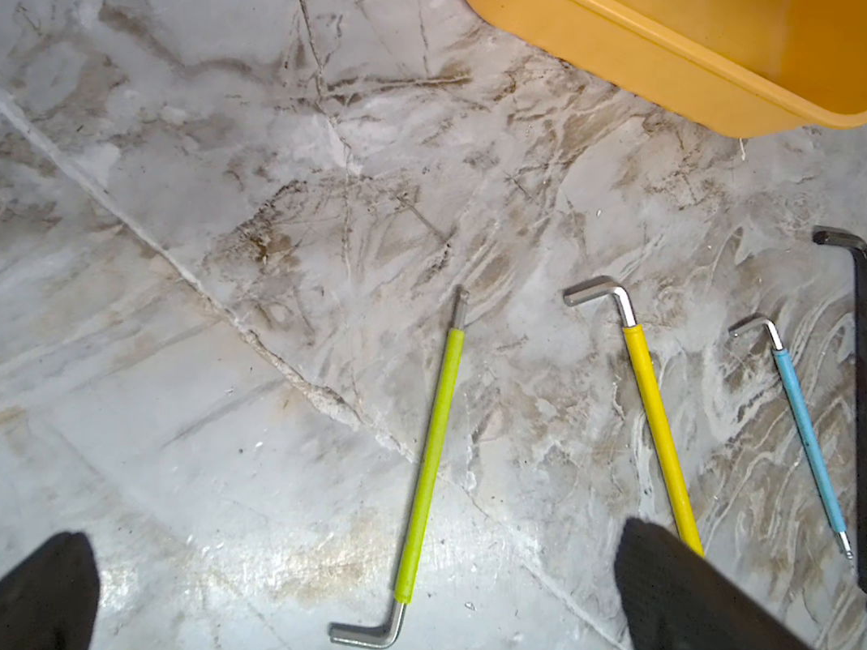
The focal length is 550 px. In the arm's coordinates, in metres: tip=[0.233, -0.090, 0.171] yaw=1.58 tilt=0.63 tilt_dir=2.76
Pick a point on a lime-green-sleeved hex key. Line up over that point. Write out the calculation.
Lime-green-sleeved hex key: at (375, 637)
Going straight down, the gripper lands at: (263, 405)
Gap right in the picture ≈ 0.053 m
Gap up in the picture ≈ -0.101 m
Picture right, in the arm's axes = (cos(yaw), sin(yaw)) = (cos(1.58), sin(1.58)) = (-0.009, 1.000)
Picture up, in the arm's axes = (-sin(yaw), cos(yaw)) = (-1.000, -0.009)
Move = gap right * picture right + gap up * picture up = 0.053 * (-0.009, 1.000) + (-0.101) * (-1.000, -0.009) = (0.101, 0.054) m
Goal = tip + move = (0.233, -0.090) + (0.101, 0.054) = (0.334, -0.036) m
Distance to move = sqrt(0.101^2 + 0.054^2) = 0.115 m
Already lined up (within 0.02 m)? 0.115 >= 0.02, so no
